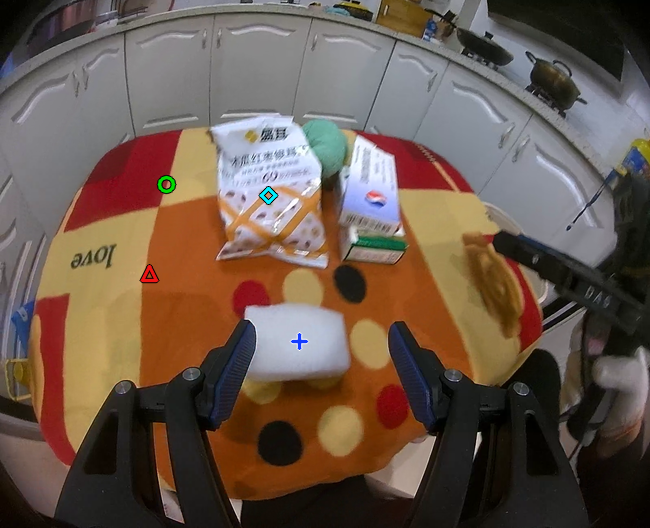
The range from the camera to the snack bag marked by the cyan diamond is 18.3 centimetres.
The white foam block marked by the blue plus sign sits 13.2 centimetres from the camera.
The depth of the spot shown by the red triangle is 16.5 centimetres.
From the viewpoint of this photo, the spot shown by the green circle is 22.0 centimetres away.
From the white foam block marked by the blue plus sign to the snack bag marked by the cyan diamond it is 11.2 centimetres.
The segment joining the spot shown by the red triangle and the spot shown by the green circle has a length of 11.2 centimetres.
